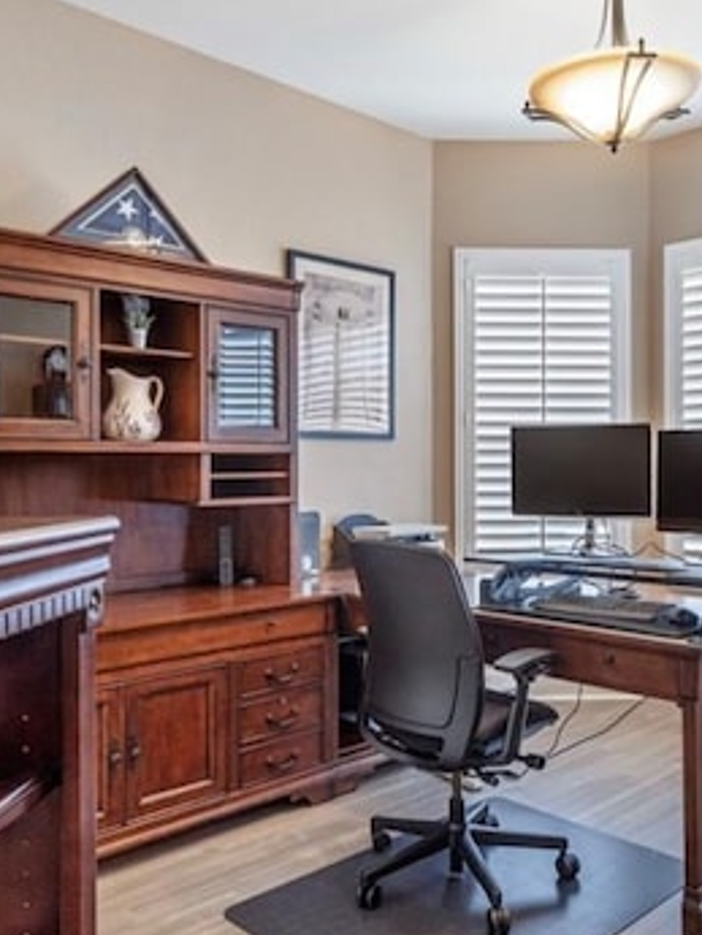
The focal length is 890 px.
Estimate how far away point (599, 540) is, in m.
3.381
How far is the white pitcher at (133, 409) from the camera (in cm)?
302.3
